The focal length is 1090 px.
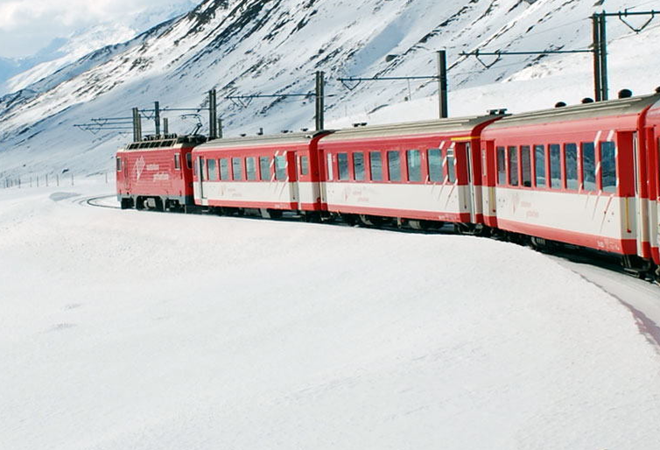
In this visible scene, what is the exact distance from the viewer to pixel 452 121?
2809cm

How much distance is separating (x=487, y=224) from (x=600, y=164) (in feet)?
22.2

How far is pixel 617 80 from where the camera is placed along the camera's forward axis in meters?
71.0

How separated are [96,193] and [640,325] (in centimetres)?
6532

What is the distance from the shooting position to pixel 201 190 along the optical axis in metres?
43.6

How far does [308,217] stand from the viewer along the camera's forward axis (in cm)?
3700

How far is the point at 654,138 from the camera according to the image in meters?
17.7

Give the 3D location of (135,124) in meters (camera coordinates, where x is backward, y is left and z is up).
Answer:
(-66.87, 12.14, 6.26)

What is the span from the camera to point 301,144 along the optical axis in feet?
115

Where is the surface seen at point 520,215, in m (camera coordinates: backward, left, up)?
(-24.56, -4.15, 0.25)

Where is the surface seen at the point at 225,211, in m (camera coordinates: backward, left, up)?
(-43.64, 4.21, 0.57)

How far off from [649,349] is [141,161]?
4019 centimetres

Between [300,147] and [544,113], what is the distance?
13.3m

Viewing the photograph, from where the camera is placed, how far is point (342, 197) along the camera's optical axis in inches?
1316

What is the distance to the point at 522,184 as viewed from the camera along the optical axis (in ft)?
79.4

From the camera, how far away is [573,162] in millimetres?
21286
